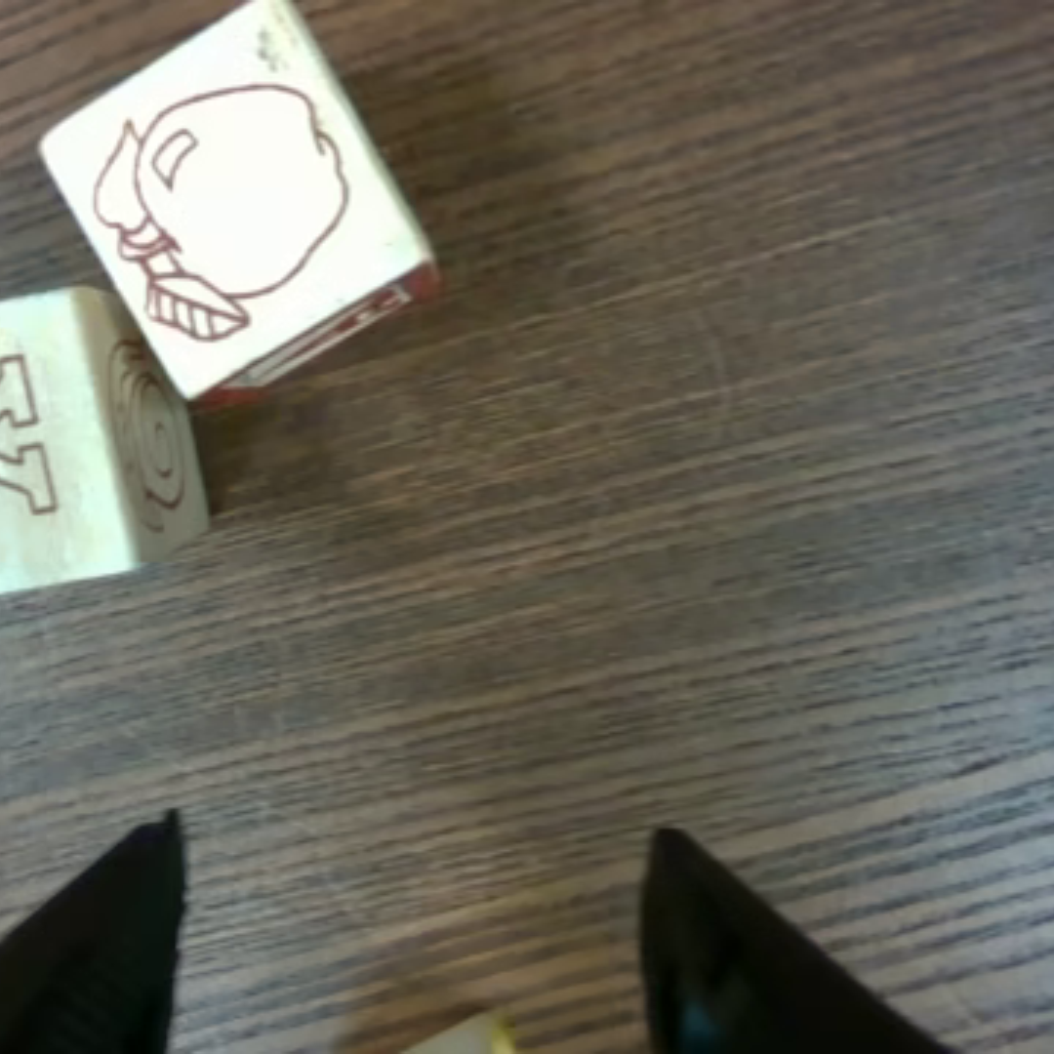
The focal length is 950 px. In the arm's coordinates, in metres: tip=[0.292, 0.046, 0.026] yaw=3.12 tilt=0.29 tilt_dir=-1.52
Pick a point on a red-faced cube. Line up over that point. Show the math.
Red-faced cube: pixel (218, 165)
Going straight down, the gripper lands at: (418, 737)
Offset right in the image ≈ -0.020 m
Offset up in the image ≈ 0.070 m
Image right, in the arm's axes = (cos(yaw), sin(yaw)) = (cos(3.12), sin(3.12)) = (-1.000, 0.022)
Image up, in the arm's axes = (-sin(yaw), cos(yaw)) = (-0.022, -1.000)
Move = offset right × image right + offset up × image up = -0.020 × (-1.000, 0.022) + 0.070 × (-0.022, -1.000) = (0.018, -0.070) m
Target = tip + move = (0.292, 0.046) + (0.018, -0.070) = (0.310, -0.024) m
Length of the move = √(0.018² + (-0.070)²) = 0.072 m
Lined up before moving (within 0.02 m)? 0.072 ≥ 0.02, so no
